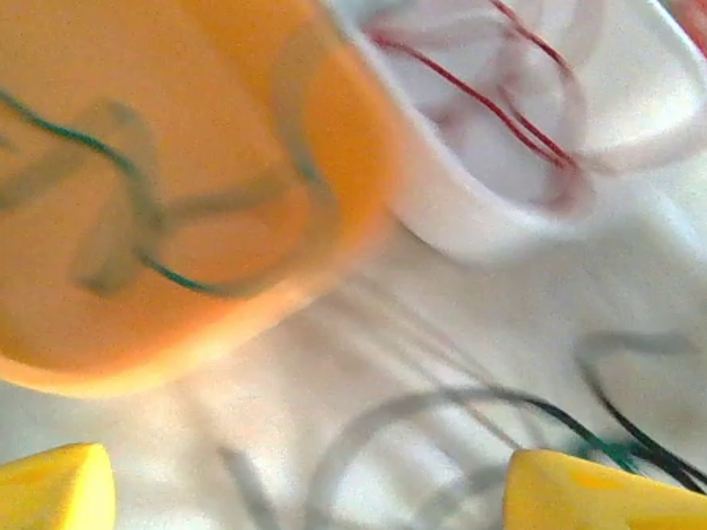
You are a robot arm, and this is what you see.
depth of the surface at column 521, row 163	322 mm.
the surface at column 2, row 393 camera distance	207 mm.
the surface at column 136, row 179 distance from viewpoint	249 mm.
